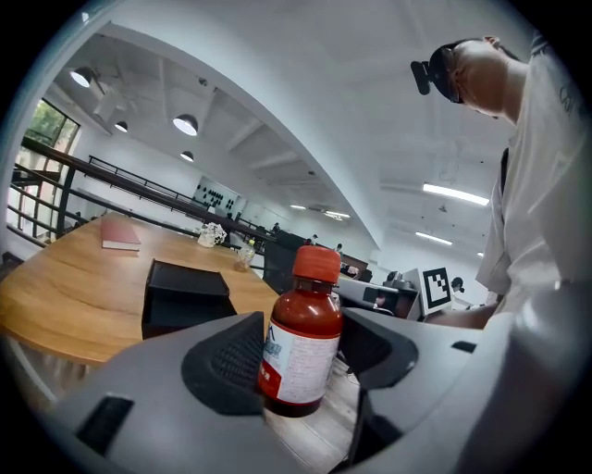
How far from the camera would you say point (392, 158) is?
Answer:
242 centimetres
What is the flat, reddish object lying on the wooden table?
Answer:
A book.
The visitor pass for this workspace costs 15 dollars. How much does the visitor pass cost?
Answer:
15 dollars.
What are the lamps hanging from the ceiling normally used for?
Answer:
They are used to light up the room.
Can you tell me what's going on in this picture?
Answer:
A gripper holds a small brown bottle with a red cap beside a wooden table in a bright indoor space, while a person in a white shirt stands on the right.
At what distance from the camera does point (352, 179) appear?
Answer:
254 centimetres
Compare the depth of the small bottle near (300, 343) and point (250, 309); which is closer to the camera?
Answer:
The small bottle near (300, 343)
